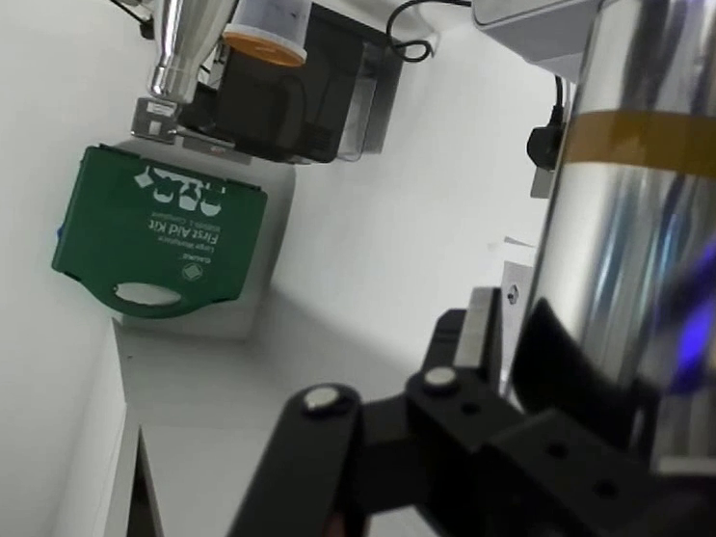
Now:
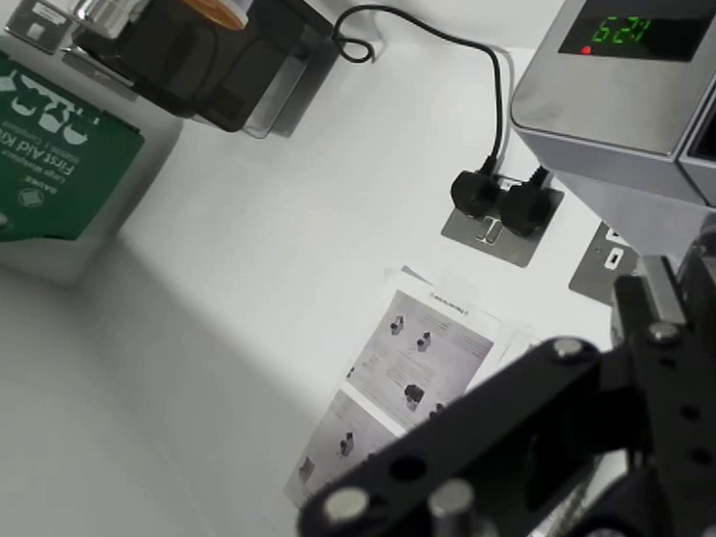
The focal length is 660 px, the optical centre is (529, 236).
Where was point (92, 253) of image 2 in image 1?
[256, 306]
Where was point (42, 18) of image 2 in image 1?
[157, 115]
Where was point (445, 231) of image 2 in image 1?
[533, 192]
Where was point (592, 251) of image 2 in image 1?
hidden
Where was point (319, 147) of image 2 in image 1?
[407, 152]
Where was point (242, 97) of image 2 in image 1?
[329, 128]
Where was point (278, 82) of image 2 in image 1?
[356, 104]
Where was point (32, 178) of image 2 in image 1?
[188, 255]
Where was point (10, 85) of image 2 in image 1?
[147, 180]
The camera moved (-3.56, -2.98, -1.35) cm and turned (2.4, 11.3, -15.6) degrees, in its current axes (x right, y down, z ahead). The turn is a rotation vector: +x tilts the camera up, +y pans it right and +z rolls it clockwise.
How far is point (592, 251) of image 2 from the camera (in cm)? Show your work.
In image 1: hidden, so can't triangulate
Depth by eye ≈ 60.9 cm
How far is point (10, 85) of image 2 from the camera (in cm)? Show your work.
In image 1: (147, 180)
Lens distortion: small
Without the rotation = (147, 180) rotated by (-2.4, -11.3, 15.6) degrees = (-15, 67)
Parallax in x = -15 − 10 = -25 px
Pixels from centre = -15 − 529 = -544 px
Depth = (focal length × move right − pixels from centre × move ahead) / parallax = (660 × (-3.56) − (-544) × (-1.35)) / (-25) = (-2349.6 − 734.4) / (-25) = -3084 / (-25) = 123.4 cm
